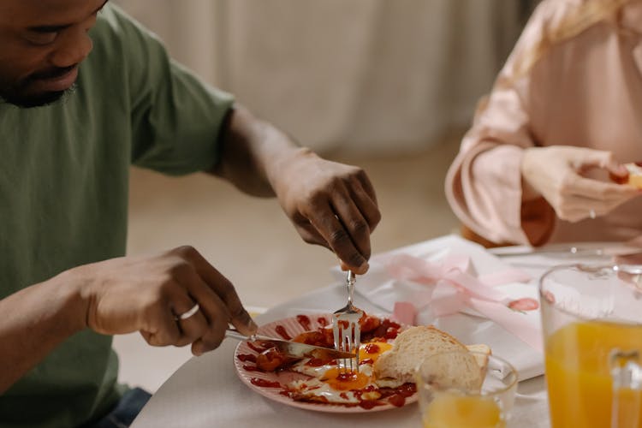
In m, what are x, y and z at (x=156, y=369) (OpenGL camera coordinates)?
(-0.46, -0.43, -2.32)

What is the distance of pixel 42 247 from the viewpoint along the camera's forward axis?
3.83 ft

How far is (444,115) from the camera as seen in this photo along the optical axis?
3982 mm

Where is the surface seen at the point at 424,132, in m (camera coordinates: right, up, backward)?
(0.48, 0.38, -3.90)

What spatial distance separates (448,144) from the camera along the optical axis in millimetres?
3951

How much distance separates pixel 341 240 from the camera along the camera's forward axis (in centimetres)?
105

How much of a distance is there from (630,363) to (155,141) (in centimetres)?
95

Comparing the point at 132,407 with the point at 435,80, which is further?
the point at 435,80

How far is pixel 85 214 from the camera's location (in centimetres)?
125

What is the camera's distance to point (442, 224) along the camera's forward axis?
328 cm

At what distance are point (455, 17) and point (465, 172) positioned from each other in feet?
8.44

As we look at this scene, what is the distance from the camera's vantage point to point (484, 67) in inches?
157

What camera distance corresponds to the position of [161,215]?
3375mm

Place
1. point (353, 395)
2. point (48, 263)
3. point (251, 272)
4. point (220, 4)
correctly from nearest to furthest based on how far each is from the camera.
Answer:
point (353, 395), point (48, 263), point (251, 272), point (220, 4)

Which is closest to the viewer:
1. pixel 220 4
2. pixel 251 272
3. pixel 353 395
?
pixel 353 395

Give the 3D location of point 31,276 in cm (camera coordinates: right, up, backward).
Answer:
(-39, -8, -114)

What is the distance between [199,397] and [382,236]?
2.27 m

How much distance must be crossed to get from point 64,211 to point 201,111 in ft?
1.11

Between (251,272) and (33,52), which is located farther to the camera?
(251,272)

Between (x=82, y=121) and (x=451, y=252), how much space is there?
0.58 m

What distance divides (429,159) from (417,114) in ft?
0.74

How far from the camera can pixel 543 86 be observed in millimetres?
1549
